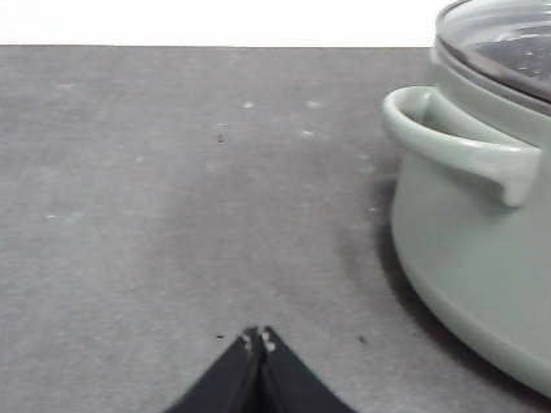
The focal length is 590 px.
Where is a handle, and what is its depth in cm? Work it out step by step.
Location: (497, 157)
Edge pixels: (385, 98), (532, 184)
Size in pixels = sqrt((532 - 385)^2 + (184 - 98)^2) = 170 px
Physical size ≈ 6.8 cm
Depth = focal length * physical size / size in pixels = 590 * 6.8 / 170 = 23.6 cm
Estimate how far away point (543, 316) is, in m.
0.24
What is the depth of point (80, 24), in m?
0.74
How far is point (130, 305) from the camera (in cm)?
32.8
